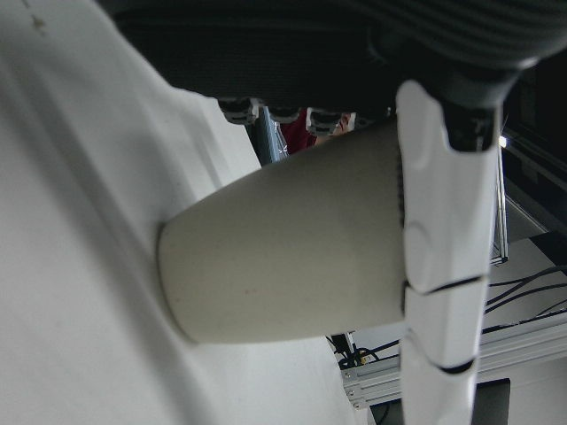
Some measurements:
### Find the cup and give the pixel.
(284, 258)

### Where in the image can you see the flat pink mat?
Not in the image.

